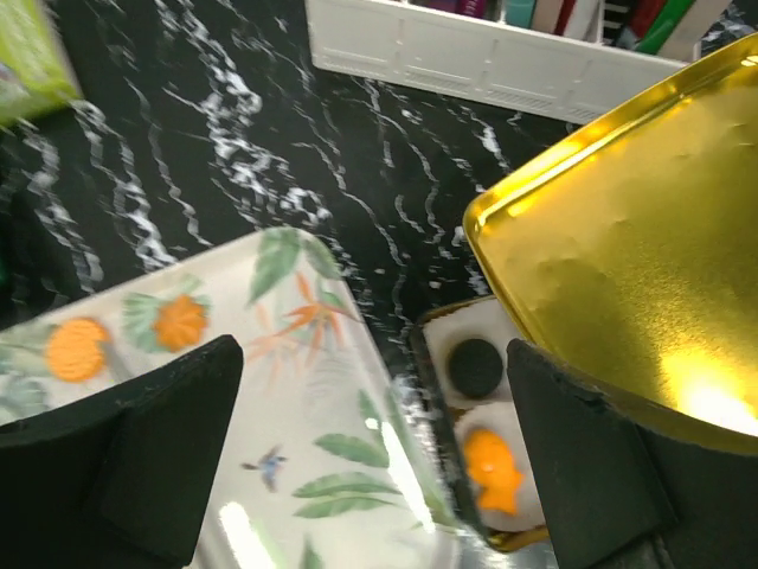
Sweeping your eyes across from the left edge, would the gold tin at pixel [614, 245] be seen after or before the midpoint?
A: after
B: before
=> A
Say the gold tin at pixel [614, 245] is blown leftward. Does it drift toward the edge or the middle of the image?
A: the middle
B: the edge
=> A
